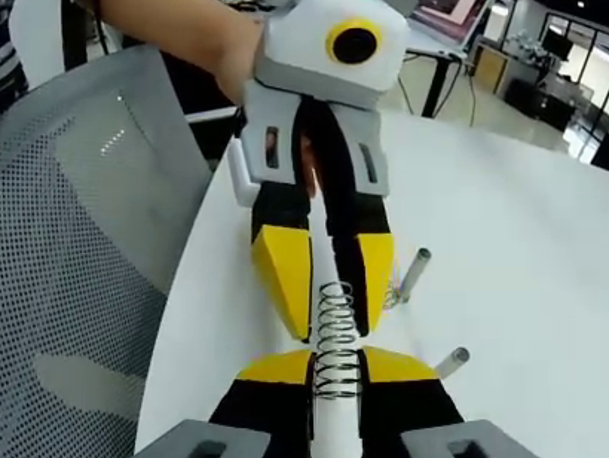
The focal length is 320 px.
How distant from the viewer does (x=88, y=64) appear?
190 mm

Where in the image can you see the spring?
(339, 336)

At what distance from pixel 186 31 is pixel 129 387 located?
283 millimetres

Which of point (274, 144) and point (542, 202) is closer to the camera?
point (274, 144)

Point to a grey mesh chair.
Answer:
(31,292)

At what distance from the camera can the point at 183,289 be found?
24.4 cm

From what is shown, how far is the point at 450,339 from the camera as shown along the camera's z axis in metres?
0.233

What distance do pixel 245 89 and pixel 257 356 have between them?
173mm

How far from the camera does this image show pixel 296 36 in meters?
0.131

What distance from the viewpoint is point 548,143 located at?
127.28 inches

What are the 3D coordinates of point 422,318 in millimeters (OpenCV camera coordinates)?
(99, 78, 248)

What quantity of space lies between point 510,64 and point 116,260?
5643 millimetres

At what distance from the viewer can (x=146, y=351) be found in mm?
228

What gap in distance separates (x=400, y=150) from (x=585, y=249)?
1.152 feet

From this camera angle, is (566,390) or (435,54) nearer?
(566,390)

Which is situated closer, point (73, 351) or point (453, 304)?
point (73, 351)

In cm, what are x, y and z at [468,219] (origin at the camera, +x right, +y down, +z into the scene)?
(20.7, -1.1, 36.1)

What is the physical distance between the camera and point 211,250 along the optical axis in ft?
0.915

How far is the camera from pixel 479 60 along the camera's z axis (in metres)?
4.250
